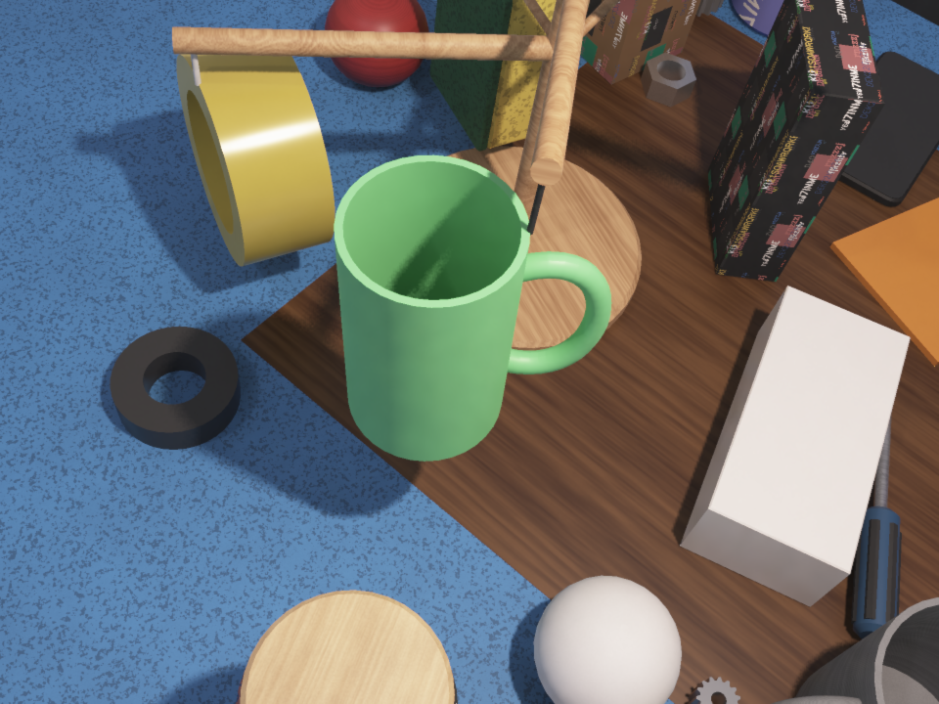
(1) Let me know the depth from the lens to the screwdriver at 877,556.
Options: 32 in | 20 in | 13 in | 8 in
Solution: 20 in
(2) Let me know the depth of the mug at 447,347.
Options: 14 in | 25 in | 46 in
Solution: 14 in
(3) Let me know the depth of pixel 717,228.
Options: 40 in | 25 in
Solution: 25 in
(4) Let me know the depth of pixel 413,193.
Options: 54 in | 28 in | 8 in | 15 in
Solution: 15 in
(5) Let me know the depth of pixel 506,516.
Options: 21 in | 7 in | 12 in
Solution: 21 in
